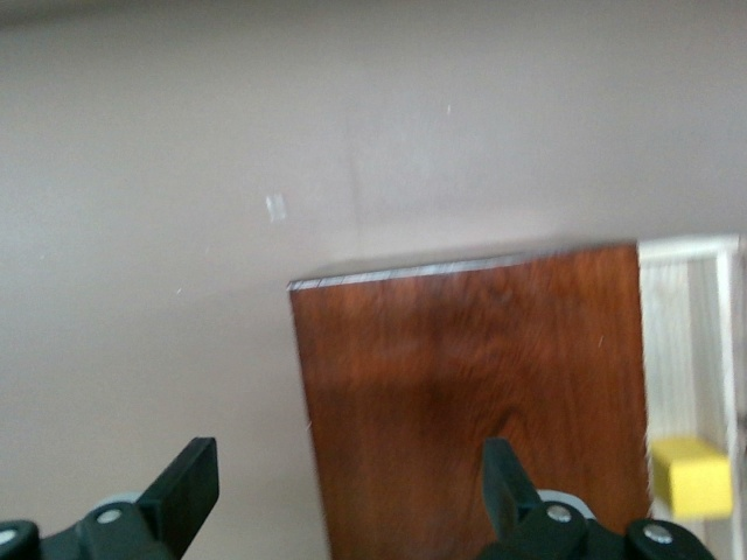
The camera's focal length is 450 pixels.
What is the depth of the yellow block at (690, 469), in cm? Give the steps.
True size ≈ 7.1 cm
Opposite edges: (687, 435), (695, 519)
Apparent size = √((695 − 687)² + (519 − 435)²) = 84 px
Distance from the camera = focal length × true size ÷ apparent size = 450 × 7.1 ÷ 84 = 38.0 cm
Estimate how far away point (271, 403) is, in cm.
57.2
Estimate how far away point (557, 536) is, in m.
0.097
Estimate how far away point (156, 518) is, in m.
0.114
